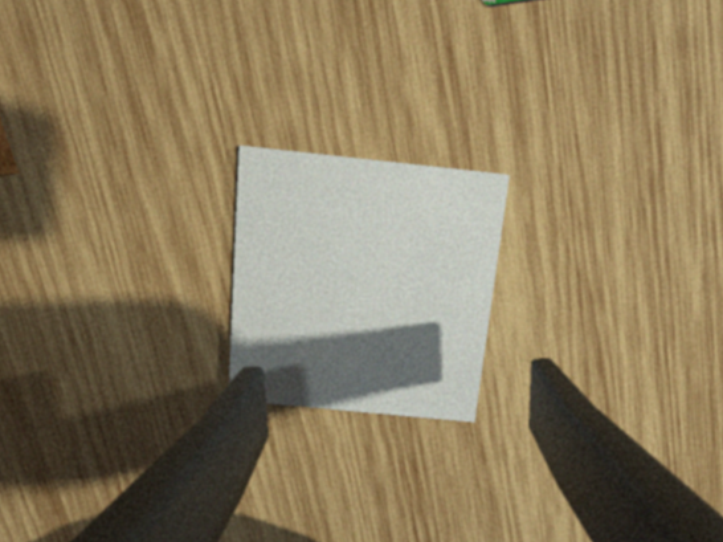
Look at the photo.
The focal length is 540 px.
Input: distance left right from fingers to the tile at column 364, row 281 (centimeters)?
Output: 1.0 cm to the left
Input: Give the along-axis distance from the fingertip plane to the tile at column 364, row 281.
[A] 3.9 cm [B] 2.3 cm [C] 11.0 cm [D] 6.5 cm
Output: A
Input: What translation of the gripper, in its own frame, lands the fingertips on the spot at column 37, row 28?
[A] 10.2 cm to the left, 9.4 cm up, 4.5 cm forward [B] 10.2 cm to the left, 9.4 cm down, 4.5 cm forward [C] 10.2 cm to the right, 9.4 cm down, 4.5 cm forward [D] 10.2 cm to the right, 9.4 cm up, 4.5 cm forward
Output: A
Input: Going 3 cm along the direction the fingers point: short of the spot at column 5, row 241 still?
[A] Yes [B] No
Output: A
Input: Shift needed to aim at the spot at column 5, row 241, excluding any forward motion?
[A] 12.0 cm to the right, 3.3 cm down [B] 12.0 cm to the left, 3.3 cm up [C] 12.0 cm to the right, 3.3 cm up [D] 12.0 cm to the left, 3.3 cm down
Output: B
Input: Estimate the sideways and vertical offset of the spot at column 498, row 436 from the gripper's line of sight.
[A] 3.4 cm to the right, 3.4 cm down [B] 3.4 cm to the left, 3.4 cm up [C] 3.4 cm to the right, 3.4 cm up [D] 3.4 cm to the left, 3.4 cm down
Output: A
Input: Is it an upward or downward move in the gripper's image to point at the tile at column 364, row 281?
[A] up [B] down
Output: A
